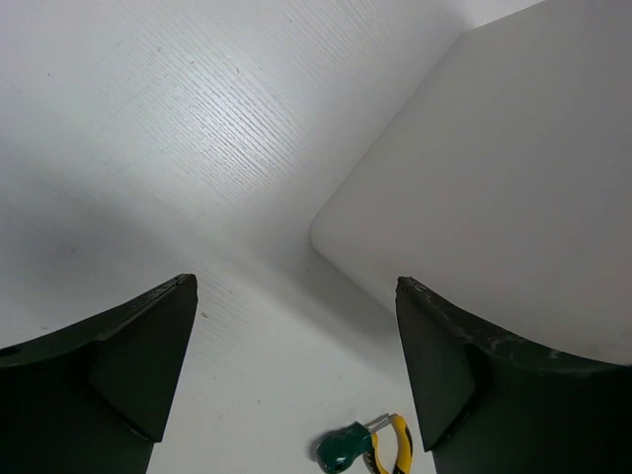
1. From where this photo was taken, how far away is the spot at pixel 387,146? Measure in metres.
0.338 metres.
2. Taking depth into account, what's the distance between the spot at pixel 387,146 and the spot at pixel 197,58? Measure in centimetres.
I get 17.1 centimetres.
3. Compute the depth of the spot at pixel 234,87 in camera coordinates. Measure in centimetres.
Somewhere near 31.3 centimetres.
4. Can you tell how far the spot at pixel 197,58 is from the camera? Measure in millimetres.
Looks like 299 millimetres.
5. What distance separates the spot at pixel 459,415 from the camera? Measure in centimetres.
Looks like 8.7 centimetres.
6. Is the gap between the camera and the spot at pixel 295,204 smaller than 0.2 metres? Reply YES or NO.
NO
